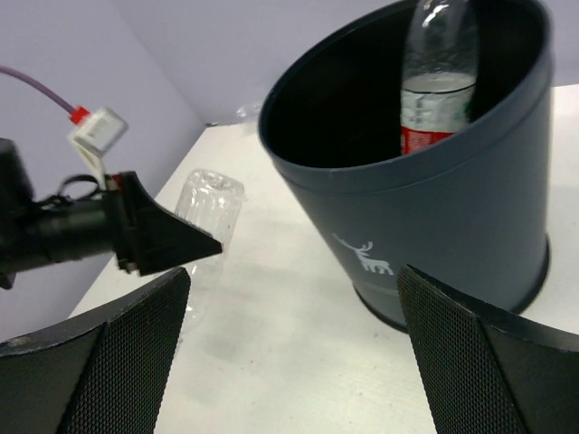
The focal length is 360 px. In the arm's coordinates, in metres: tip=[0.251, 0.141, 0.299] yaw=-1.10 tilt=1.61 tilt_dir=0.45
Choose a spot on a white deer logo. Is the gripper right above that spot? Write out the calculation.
White deer logo: pixel (373, 266)
Spot straight below the gripper: (431, 421)
Gap right in the image ≈ 0.001 m
Gap up in the image ≈ 0.092 m
Image right, in the arm's axes = (cos(yaw), sin(yaw)) = (cos(-1.10), sin(-1.10)) = (0.454, -0.891)
Image up, in the arm's axes = (-sin(yaw), cos(yaw)) = (0.891, 0.454)
Move = gap right × image right + gap up × image up = 0.001 × (0.454, -0.891) + 0.092 × (0.891, 0.454) = (0.082, 0.041) m
Target = tip + move = (0.251, 0.141) + (0.082, 0.041) = (0.333, 0.182) m
Length of the move = √(0.082² + 0.041²) = 0.092 m
Lined up (within 0.02 m)? 0.092 ≥ 0.02, so no
